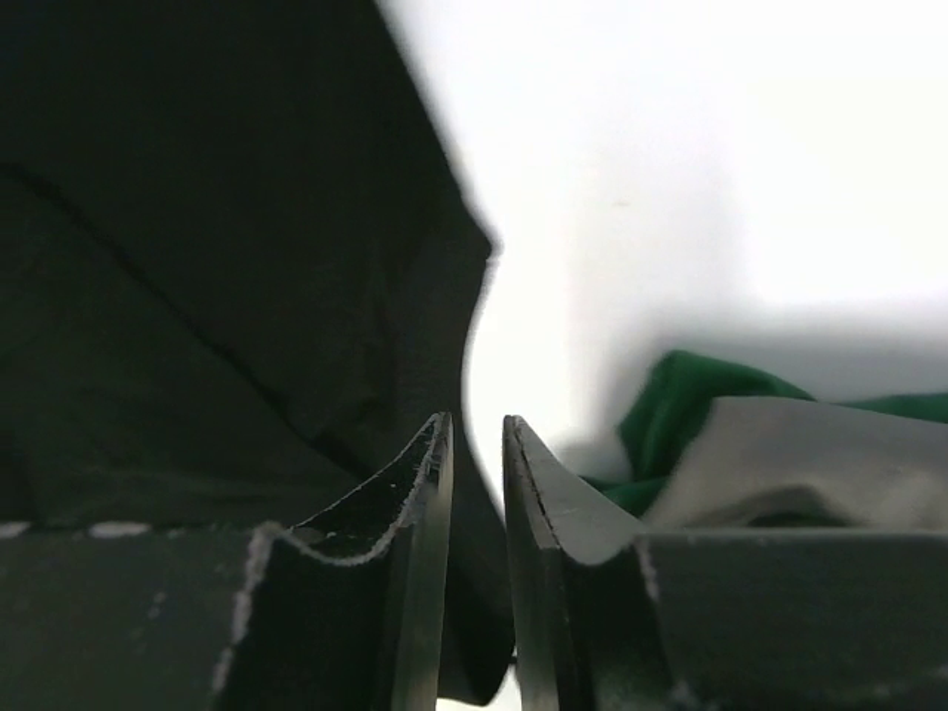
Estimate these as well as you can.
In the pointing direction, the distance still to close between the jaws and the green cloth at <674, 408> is 0.043 m.
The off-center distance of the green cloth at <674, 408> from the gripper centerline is 0.074 m right.
